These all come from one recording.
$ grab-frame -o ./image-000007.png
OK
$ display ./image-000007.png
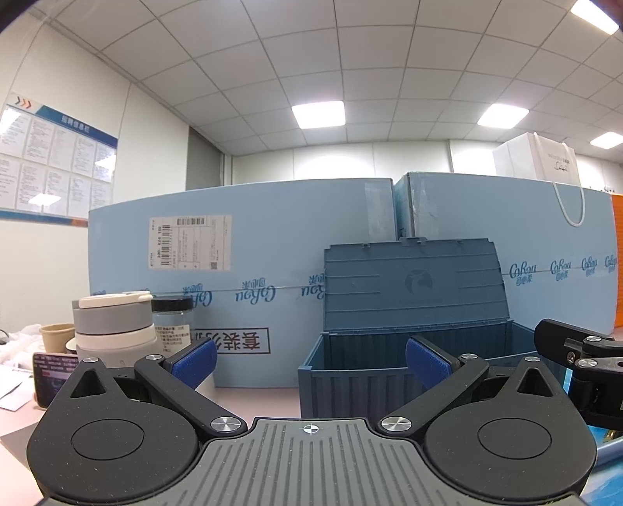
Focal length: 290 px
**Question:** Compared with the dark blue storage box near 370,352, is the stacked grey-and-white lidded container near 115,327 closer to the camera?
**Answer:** Yes.

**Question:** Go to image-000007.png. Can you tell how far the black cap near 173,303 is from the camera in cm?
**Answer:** About 29.7cm.

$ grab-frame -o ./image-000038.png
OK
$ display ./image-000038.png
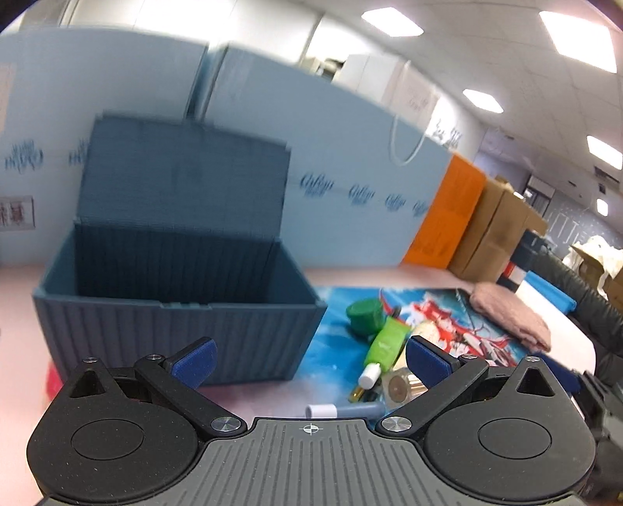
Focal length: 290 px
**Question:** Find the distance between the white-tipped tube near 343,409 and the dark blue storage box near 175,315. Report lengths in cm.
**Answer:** About 16.6cm.

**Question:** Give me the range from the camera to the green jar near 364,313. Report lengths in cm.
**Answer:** About 33.2cm.

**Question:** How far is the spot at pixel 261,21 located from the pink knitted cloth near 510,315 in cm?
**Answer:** About 403.8cm.

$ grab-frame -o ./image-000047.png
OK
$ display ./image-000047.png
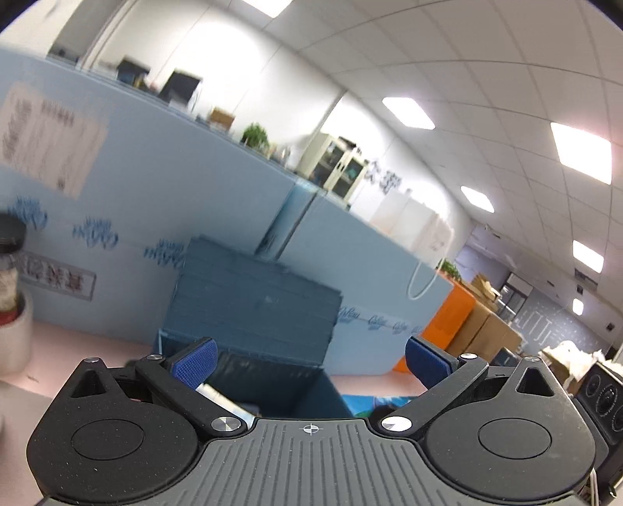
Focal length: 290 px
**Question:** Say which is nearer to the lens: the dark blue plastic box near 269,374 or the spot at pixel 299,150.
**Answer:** The dark blue plastic box near 269,374.

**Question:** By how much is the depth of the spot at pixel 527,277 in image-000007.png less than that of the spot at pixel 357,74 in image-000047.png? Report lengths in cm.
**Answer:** 267.6cm.

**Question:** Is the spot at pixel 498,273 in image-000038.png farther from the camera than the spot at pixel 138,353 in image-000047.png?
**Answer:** Yes.

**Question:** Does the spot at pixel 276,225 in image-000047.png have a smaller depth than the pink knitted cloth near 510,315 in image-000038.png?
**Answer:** Yes.

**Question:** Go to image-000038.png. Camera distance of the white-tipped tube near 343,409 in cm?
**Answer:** About 23.9cm.

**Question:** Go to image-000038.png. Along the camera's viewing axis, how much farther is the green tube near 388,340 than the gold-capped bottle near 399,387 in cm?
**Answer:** About 6.7cm.

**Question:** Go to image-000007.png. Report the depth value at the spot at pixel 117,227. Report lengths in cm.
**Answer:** About 36.0cm.

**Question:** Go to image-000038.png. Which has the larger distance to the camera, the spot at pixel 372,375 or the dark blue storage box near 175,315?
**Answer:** The spot at pixel 372,375.

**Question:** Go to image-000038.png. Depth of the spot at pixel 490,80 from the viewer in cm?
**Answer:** About 278.2cm.

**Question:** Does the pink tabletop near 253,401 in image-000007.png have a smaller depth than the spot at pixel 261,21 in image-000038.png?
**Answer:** Yes.

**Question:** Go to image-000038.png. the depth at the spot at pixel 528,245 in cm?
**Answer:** About 58.7cm.

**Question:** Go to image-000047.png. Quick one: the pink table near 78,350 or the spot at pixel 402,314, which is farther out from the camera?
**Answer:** The spot at pixel 402,314.

